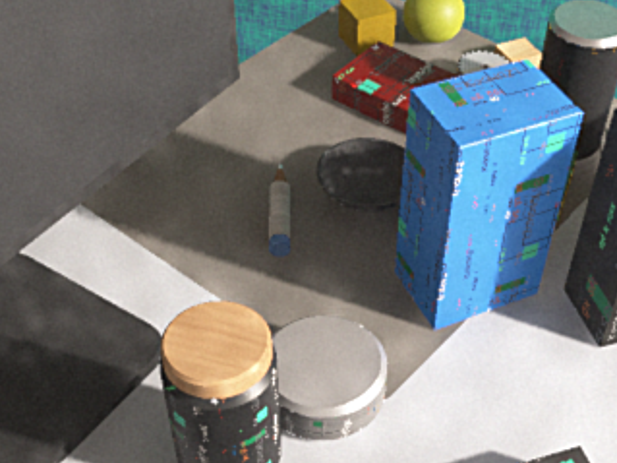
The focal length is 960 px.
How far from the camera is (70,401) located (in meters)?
0.638

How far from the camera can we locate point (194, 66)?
70.6 cm

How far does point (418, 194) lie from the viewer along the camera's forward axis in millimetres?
648

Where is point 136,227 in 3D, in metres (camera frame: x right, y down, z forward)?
(-0.135, -0.002, 0.770)

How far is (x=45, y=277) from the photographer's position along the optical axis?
71.8 centimetres

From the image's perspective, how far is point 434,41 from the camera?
936mm

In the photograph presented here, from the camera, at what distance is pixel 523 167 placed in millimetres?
609

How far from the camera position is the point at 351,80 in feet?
2.838

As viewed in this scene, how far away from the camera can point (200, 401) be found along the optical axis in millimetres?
526

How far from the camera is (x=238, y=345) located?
1.744ft
